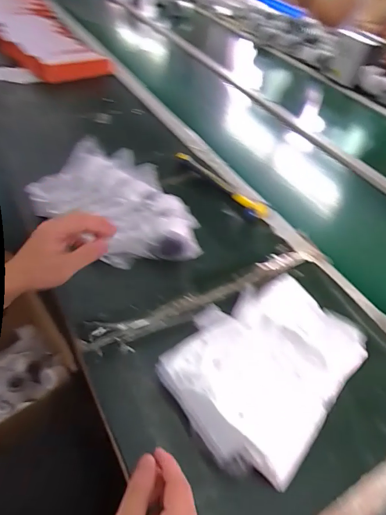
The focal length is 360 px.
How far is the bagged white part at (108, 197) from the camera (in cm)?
63.4
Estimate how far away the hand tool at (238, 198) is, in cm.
76.6
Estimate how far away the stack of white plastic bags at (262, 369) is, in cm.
46.7
